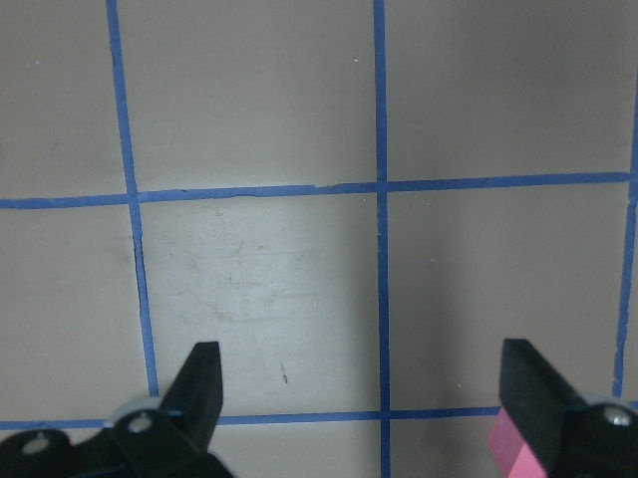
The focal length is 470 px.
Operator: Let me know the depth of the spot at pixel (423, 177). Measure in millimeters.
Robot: 441
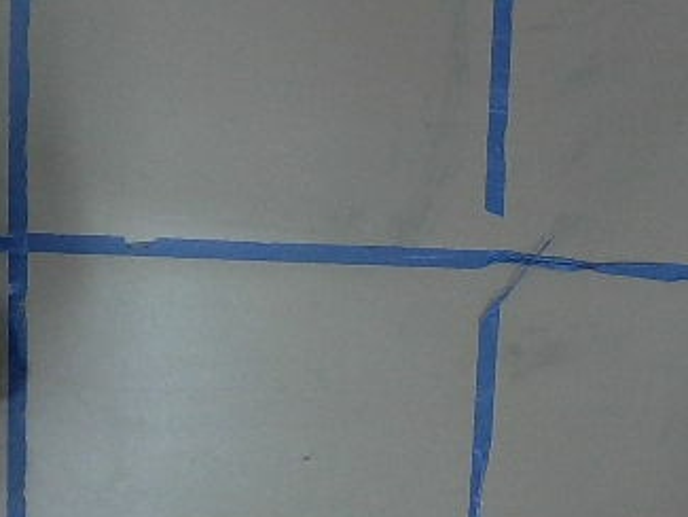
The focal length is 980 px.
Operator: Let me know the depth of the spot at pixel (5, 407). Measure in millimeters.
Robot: 527
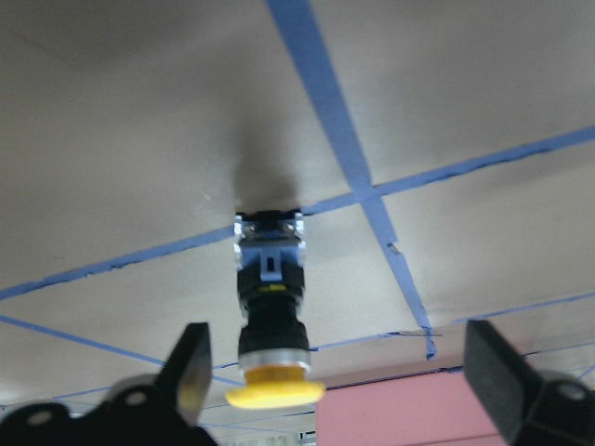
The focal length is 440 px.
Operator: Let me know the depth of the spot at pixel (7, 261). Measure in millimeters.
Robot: 212
